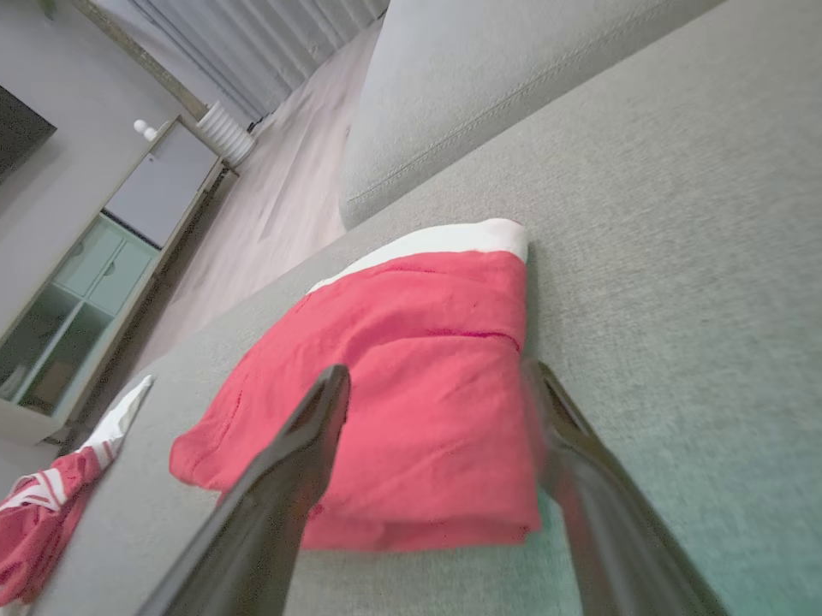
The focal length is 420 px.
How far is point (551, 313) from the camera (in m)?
0.18
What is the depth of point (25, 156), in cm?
203.1
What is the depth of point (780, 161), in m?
0.16
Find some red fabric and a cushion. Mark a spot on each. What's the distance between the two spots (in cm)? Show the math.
Red fabric: pixel (22, 541), depth ≈ 37.0 cm
Cushion: pixel (475, 61), depth ≈ 46.5 cm
Offset in the image plane ≈ 65.5 cm
Depth offset = 46.5 - 37.0 = 9.5 cm
Distance = √(offset in the image plane² + depth offset²) = √(65.5² + 9.5²) = 66.2 cm
